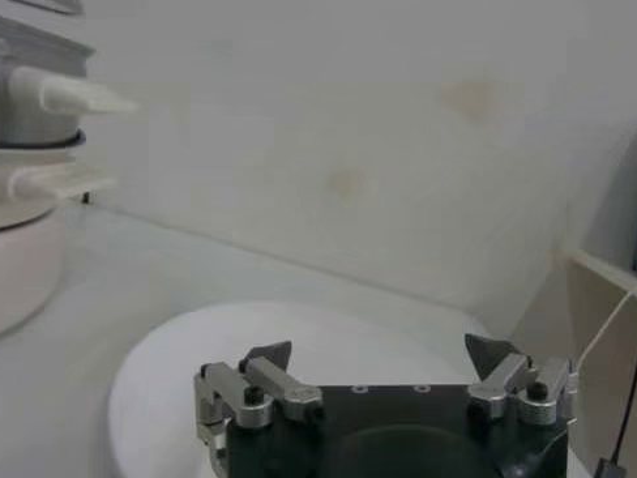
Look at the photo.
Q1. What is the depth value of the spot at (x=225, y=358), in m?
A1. 0.381 m

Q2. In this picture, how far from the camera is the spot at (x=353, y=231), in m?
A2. 0.677 m

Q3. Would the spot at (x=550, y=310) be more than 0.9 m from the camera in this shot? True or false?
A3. False

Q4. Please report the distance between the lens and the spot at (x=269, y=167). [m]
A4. 0.655 m

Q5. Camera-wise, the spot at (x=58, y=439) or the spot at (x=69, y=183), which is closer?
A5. The spot at (x=58, y=439)

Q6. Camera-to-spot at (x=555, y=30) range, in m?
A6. 0.603 m

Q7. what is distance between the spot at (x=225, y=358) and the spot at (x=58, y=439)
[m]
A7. 0.134 m

